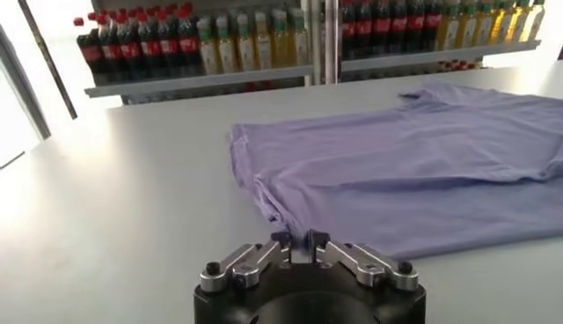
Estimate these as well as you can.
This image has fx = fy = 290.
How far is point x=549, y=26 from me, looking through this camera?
around 1.217 metres

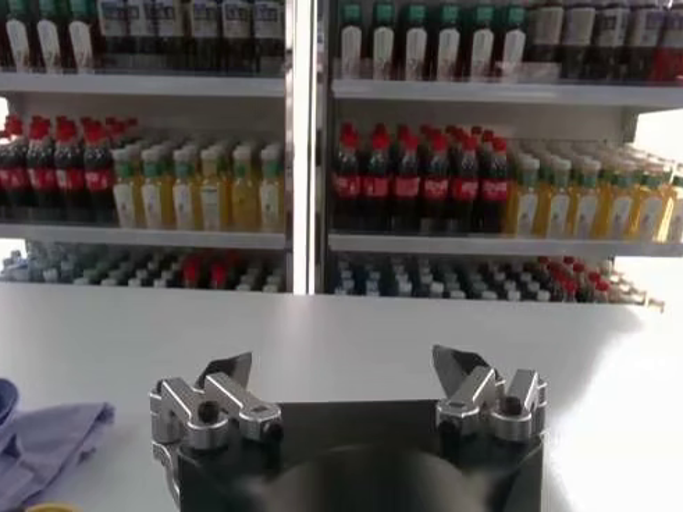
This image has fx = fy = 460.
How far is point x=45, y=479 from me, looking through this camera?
around 0.302 metres

